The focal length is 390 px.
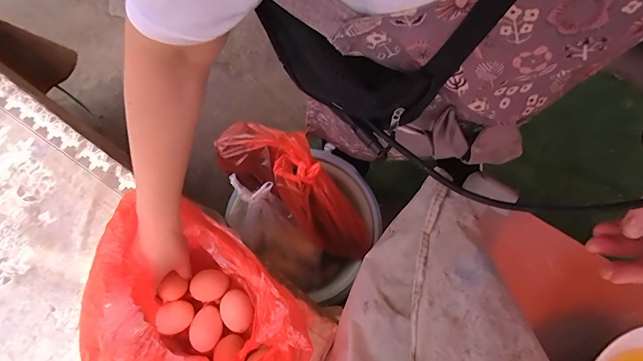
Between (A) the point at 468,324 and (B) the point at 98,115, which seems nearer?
(A) the point at 468,324

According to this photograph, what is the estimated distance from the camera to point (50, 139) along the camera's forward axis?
0.626m

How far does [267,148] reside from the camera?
2.434 ft

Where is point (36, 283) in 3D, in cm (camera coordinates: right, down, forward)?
(-42.1, 15.1, 57.5)

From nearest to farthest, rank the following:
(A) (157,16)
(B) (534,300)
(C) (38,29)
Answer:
(A) (157,16), (B) (534,300), (C) (38,29)

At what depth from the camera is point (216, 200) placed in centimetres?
130.3

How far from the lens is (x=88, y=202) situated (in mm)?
598

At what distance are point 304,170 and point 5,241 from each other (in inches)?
18.81

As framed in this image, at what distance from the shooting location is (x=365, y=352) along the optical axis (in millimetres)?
442

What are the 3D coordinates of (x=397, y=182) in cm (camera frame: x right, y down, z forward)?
(23.8, 0.6, 121.7)

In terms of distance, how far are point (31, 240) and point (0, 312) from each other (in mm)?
106

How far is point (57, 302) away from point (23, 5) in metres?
1.411

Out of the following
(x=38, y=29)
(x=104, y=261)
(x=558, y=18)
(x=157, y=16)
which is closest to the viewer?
(x=558, y=18)

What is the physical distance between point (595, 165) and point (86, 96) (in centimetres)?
178.1

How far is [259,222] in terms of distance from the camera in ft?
2.466

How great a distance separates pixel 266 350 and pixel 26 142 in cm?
50.6

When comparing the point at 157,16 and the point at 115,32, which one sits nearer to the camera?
the point at 157,16

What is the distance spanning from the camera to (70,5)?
1.499 m

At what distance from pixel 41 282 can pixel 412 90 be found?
601mm

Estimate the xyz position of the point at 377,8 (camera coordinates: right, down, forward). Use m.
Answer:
(0.033, -0.102, 0.230)

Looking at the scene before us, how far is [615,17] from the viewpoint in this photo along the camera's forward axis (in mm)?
227

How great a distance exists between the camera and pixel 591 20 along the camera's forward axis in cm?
23.1

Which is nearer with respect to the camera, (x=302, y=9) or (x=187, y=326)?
(x=302, y=9)
